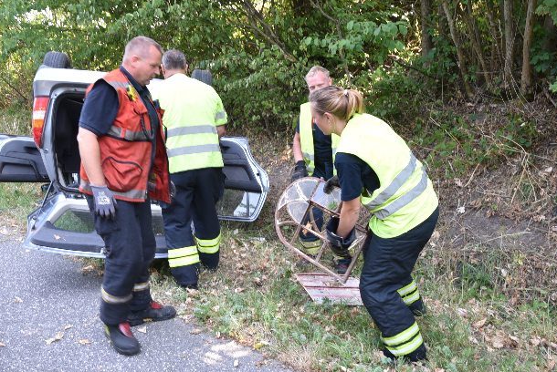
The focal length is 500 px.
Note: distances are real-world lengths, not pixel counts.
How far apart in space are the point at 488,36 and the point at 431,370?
4.92 metres

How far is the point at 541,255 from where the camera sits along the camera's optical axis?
4.49 metres

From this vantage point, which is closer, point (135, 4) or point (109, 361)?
point (109, 361)

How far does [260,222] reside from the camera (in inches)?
232

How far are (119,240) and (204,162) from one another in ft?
3.96

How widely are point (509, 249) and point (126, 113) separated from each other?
3.63 meters

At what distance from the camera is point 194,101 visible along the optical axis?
422 centimetres

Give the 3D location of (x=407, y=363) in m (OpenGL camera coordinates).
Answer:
(0.85, -1.17, -3.23)

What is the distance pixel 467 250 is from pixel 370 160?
2.38 meters

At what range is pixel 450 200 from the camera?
547 cm

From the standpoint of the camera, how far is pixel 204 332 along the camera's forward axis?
142 inches

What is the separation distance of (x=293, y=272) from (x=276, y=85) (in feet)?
11.0

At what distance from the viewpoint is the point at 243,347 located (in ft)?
11.2

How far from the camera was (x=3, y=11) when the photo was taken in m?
6.89

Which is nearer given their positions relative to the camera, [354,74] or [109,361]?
[109,361]

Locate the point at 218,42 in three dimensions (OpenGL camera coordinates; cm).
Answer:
(-85, 205, -714)

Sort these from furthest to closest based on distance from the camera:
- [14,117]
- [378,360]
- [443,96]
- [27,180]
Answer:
[14,117]
[443,96]
[27,180]
[378,360]

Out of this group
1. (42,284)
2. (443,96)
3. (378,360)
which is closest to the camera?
(378,360)

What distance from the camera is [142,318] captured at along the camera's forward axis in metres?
3.74

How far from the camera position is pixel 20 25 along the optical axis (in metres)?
7.59

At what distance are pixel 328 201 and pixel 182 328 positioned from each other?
4.79 ft

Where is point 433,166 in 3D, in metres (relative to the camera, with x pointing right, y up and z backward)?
(1.84, 0.23, -5.87)

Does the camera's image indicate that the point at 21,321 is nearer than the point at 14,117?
Yes
